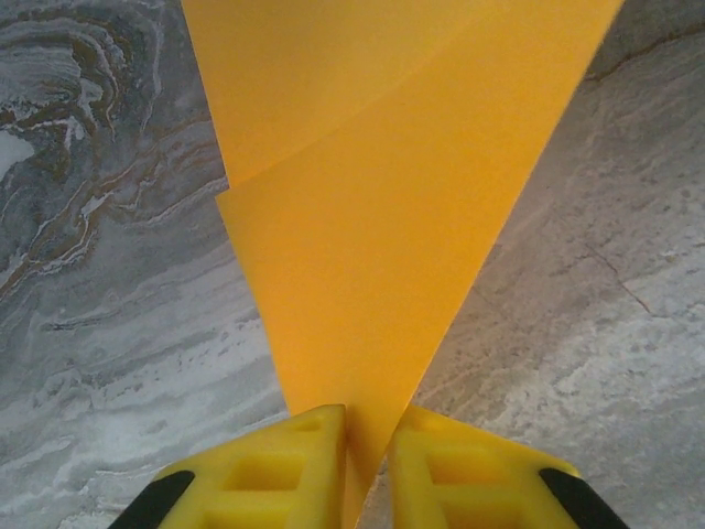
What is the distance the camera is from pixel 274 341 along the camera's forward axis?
0.368ft

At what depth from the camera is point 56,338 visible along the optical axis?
0.125m

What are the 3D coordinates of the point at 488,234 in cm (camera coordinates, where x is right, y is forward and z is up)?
(3.1, 10.3, 0.7)

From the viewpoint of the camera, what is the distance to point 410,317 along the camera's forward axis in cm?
10.5

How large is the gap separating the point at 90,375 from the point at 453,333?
102 millimetres

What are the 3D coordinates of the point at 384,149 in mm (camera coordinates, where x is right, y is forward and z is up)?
(7, 106, 28)

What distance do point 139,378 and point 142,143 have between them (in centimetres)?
6.6

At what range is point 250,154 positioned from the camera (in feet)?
0.372

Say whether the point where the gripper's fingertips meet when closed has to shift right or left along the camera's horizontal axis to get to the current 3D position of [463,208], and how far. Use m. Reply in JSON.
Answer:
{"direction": "right", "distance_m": 0.024}

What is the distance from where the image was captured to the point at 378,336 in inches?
4.13

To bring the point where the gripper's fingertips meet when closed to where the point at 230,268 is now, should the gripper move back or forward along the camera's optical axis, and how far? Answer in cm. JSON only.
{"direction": "forward", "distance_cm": 2.2}

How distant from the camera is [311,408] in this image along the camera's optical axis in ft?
0.352

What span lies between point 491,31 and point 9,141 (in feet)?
0.462

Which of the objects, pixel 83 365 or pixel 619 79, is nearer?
pixel 619 79

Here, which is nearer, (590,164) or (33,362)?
(590,164)

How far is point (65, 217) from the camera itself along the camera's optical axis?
12.5 cm

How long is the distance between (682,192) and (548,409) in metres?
0.058

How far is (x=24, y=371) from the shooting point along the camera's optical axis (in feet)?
0.416

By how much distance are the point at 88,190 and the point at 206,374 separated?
0.208 ft

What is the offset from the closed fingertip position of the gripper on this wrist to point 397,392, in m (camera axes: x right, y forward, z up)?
(0.008, 0.007, 0.005)

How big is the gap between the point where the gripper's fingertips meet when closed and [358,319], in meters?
0.025

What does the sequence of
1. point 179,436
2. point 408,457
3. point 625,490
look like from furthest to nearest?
point 179,436 > point 625,490 > point 408,457

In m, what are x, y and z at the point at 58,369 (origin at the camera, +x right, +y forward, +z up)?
(-0.087, 0.125, -0.031)

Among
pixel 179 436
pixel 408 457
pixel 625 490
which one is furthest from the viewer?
pixel 179 436

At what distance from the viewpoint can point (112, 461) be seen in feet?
0.397

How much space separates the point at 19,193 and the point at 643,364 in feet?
0.573

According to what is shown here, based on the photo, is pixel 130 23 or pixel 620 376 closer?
pixel 620 376
